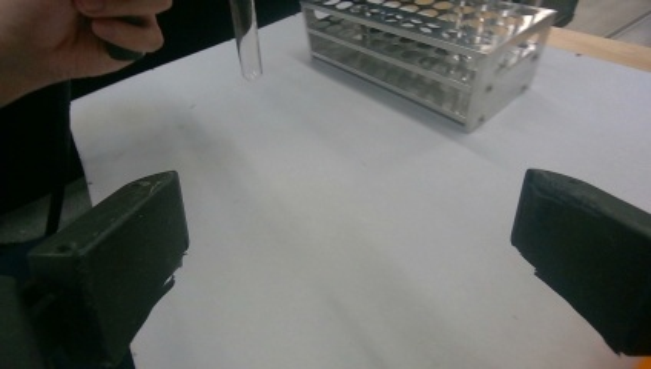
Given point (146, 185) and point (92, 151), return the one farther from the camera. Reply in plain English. Point (92, 151), I'd say.
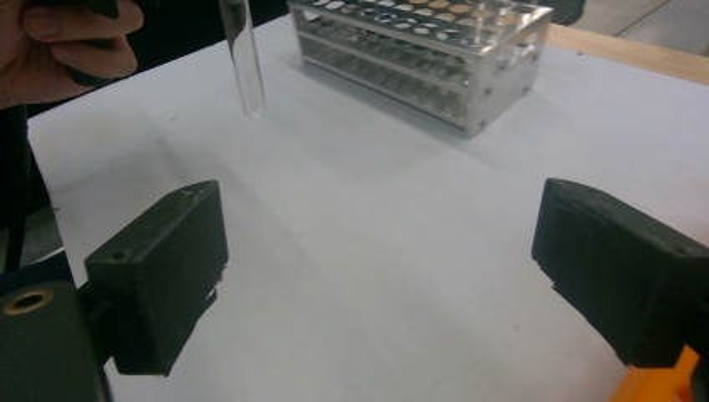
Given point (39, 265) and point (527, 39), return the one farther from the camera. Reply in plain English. Point (39, 265), I'd say.
